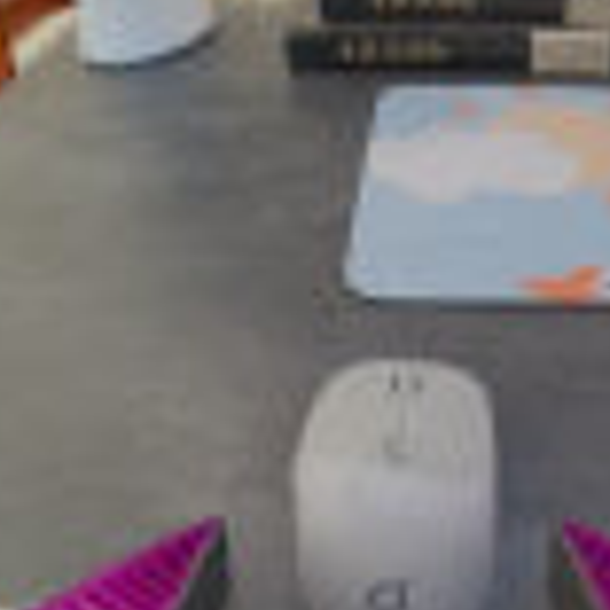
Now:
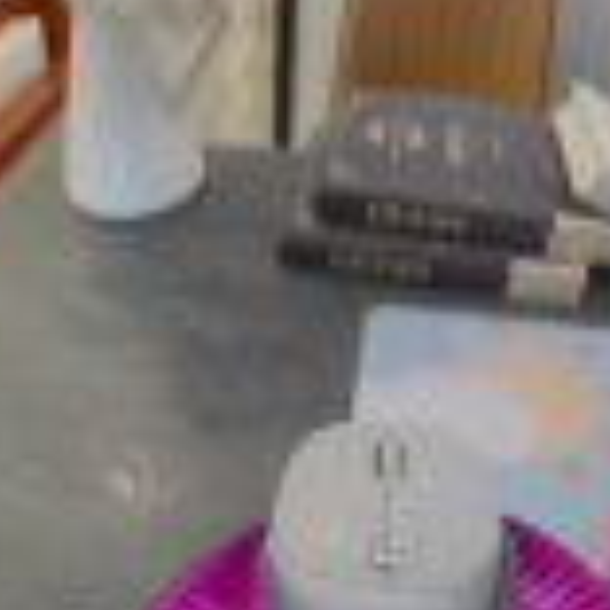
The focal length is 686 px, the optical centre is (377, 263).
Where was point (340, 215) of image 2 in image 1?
[346, 7]
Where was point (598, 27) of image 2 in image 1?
out of view
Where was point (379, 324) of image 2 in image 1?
[394, 99]
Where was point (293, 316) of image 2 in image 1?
[303, 104]
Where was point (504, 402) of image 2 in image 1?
[537, 149]
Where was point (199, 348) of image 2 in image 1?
[202, 139]
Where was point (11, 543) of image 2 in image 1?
out of view
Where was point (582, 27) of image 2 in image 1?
out of view
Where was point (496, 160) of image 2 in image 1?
out of view
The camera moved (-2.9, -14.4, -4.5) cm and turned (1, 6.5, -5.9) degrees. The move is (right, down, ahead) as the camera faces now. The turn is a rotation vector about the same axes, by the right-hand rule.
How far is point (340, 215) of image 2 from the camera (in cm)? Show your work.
In image 1: (346, 7)
Lens distortion: too large to triangulate
Depth ~ 51.3 cm
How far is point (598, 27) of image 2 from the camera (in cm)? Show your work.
In image 1: out of view, so can't triangulate
Depth ~ 143.4 cm
